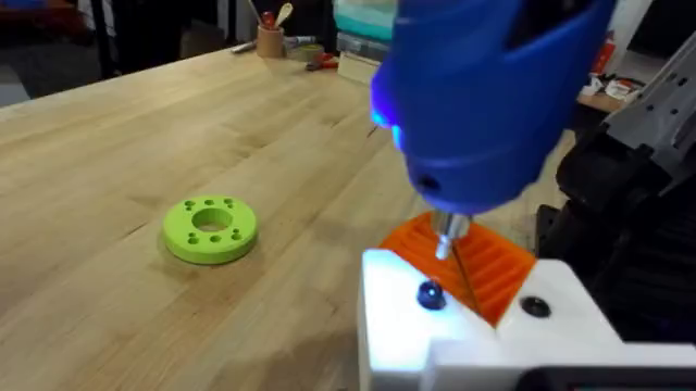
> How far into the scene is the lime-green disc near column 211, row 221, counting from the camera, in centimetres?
The camera is 41.5 cm from the lime-green disc near column 211, row 221.
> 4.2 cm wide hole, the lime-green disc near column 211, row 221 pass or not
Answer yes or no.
No.
